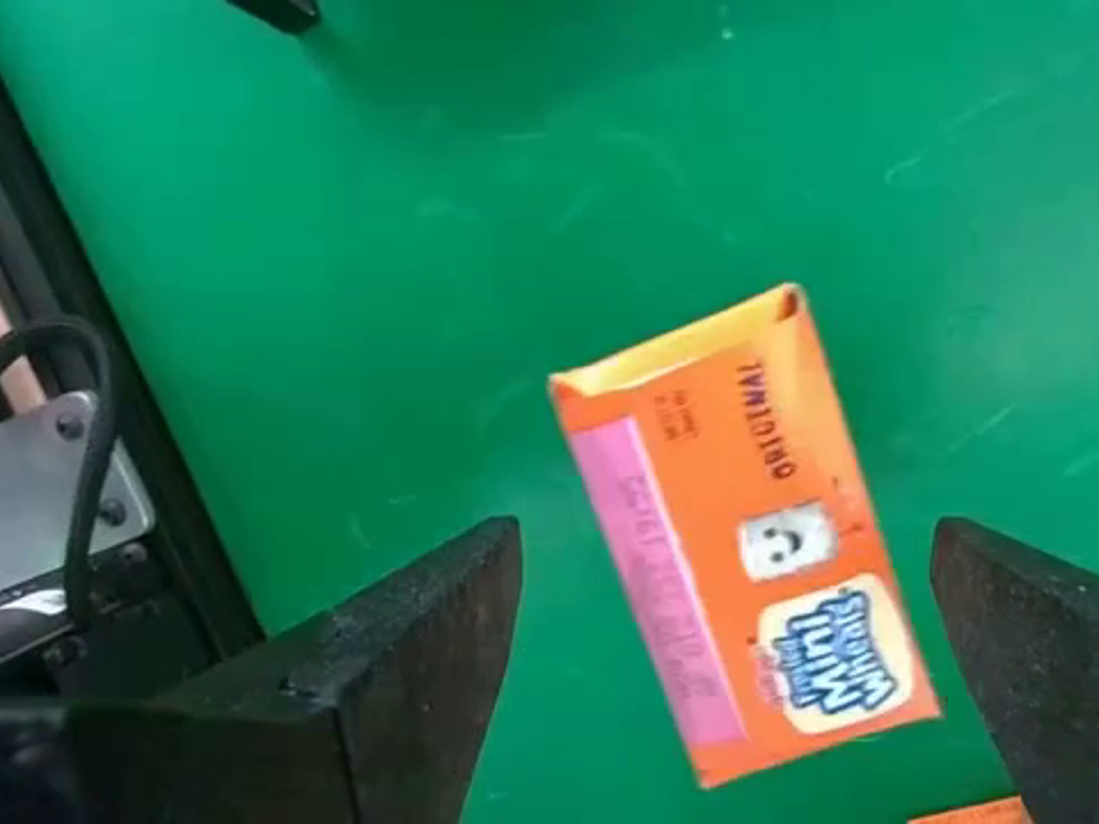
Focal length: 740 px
Please, the length of the upright orange box? I need it in millimetres. Approx. 68 mm.
Depth of the upright orange box from the viewer? I need it in millimetres. Approx. 111 mm.
Tell me if the upright orange box is wider than 23 mm. Yes.
